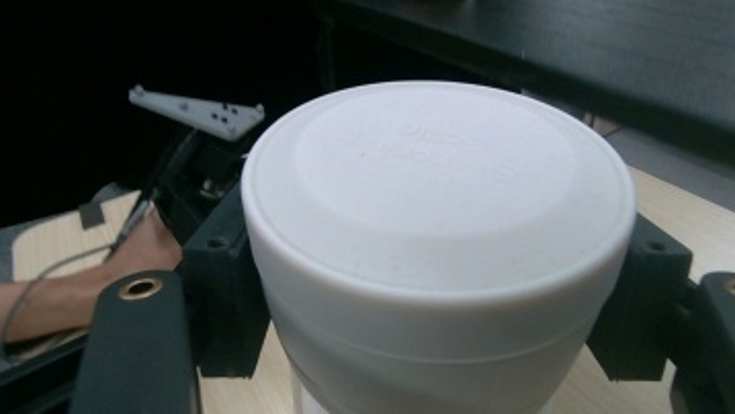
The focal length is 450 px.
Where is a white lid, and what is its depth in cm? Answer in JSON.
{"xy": [430, 187], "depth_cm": 6.8}
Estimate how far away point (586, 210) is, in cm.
6.4
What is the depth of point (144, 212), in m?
0.317
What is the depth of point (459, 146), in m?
0.077
